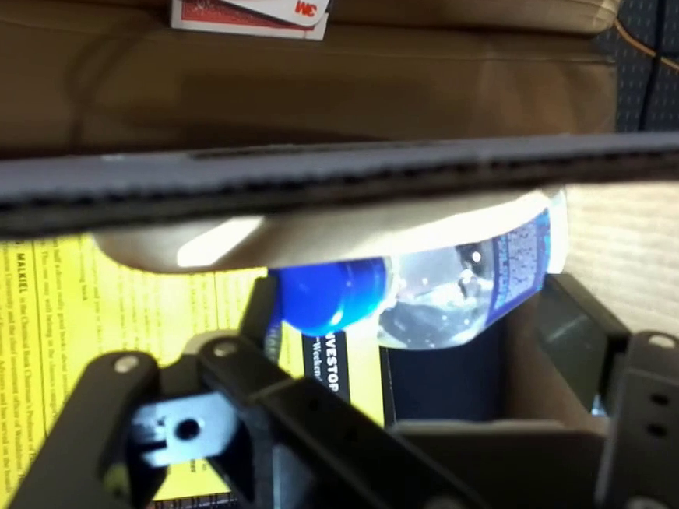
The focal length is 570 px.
Looking through the camera, the spot at column 98, row 437 is about 0.090 m away.
The spot at column 35, row 327 sits 0.229 m from the camera.
The difference in camera distance, the spot at column 596, row 110 minus the spot at column 371, row 231, is 0.306 m.
Looking at the spot at column 438, row 222 and the spot at column 357, row 429, the camera sits closer to the spot at column 357, row 429.
